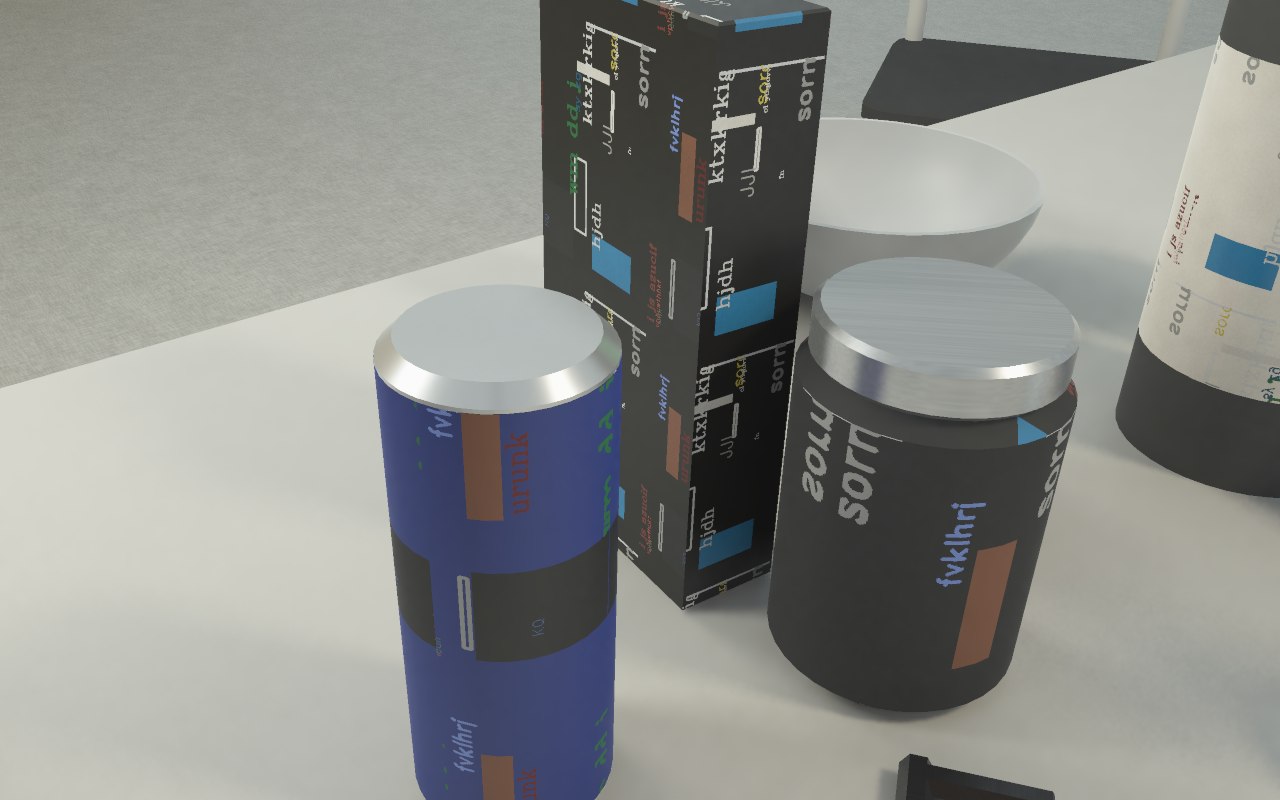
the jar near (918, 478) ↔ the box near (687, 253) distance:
0.086 m
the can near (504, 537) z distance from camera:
0.244 m
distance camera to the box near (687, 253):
0.316 m
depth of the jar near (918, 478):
0.291 m
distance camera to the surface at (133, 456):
0.440 m
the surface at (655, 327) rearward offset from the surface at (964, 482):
0.050 m
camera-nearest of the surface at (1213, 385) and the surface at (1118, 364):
the surface at (1213, 385)
